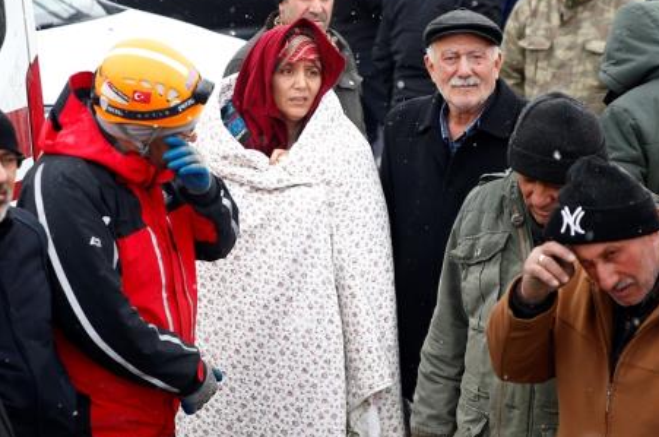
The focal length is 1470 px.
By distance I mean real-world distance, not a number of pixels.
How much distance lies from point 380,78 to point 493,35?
4230 mm

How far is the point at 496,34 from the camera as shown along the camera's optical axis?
4877 mm

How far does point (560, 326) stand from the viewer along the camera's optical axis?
3.63 m

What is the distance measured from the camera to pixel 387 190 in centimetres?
505

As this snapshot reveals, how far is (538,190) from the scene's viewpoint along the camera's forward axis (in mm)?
3850

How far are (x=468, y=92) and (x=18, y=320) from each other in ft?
6.09

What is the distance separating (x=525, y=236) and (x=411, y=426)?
74cm

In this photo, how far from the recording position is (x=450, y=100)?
485 centimetres

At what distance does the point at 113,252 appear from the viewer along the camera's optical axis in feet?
12.9

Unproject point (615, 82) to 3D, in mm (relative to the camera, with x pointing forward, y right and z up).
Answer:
(5071, 982, 466)

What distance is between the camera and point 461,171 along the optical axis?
4.90m

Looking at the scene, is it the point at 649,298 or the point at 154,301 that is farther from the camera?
the point at 154,301

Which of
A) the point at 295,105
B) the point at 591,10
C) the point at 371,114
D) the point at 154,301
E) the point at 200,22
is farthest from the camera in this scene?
the point at 200,22

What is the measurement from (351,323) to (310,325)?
141mm

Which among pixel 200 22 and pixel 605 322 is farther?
pixel 200 22

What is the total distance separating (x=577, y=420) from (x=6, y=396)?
1.38 metres

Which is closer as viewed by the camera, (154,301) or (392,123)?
(154,301)

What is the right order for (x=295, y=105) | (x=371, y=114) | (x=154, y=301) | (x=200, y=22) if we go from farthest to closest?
(x=200, y=22) → (x=371, y=114) → (x=295, y=105) → (x=154, y=301)

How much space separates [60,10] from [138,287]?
534cm

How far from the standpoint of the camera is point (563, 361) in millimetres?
3623

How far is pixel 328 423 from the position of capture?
4.72 m

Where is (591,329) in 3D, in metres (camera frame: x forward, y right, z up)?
(3.55, 0.63, -0.27)

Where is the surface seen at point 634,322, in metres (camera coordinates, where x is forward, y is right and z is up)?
(3.43, 0.71, -0.24)
